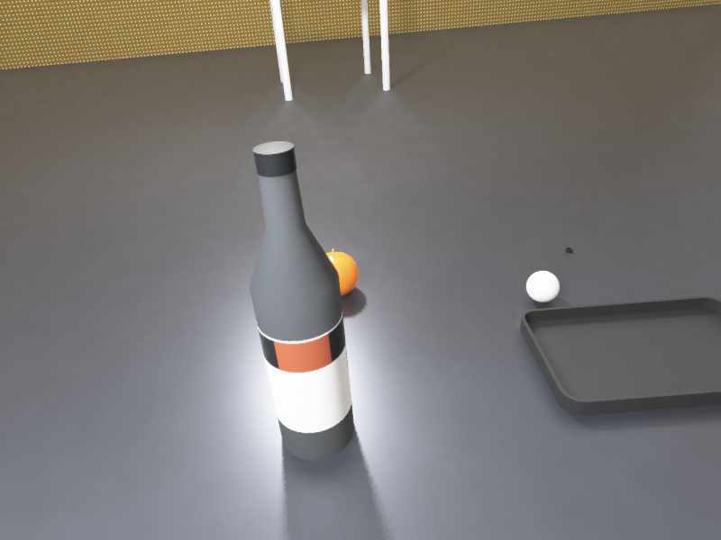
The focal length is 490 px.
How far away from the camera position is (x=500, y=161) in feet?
3.814

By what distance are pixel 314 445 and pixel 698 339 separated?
1.549 ft

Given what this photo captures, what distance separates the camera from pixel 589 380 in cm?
54.8

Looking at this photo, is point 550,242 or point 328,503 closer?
point 328,503

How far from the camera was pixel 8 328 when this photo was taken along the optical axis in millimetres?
708

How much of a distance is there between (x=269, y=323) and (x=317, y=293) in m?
0.048

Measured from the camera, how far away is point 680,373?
1.799 feet

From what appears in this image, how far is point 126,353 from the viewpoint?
0.644 metres

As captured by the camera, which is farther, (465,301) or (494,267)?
(494,267)

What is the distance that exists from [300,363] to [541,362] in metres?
0.297

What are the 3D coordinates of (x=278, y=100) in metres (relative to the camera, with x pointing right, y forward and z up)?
(-0.314, 1.881, 0.647)

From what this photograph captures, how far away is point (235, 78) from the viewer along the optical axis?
234.2cm

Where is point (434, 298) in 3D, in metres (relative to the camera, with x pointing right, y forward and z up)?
(0.106, 0.706, -0.041)

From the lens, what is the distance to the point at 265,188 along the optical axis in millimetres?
364

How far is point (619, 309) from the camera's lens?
63.8cm

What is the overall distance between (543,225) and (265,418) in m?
0.595

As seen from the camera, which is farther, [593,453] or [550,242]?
[550,242]
